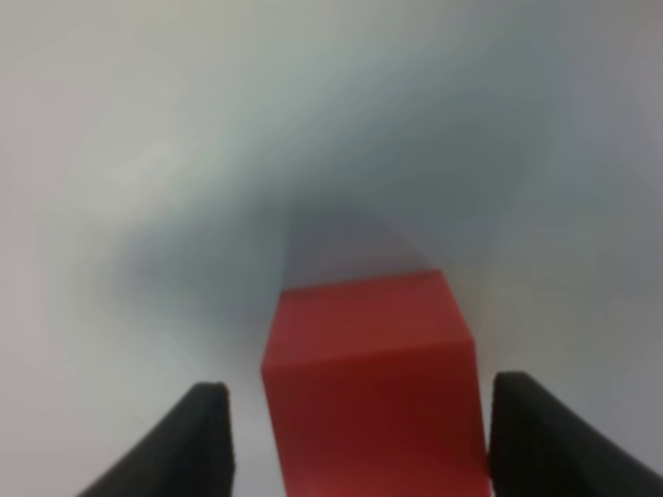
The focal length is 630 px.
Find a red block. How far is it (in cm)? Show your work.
Position in the image: (371, 385)
Edge pixels: (269, 404), (477, 382)
Size in the image = sqrt((477 - 269)**2 + (404 - 382)**2) = 209 px
Actual size ~ 4.0 cm
Distance from the camera = focal length * actual size / size in the image = 630 * 4.0 / 209 = 12.1 cm
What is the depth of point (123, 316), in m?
0.160
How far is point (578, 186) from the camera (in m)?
0.161
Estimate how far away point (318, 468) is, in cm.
12.5
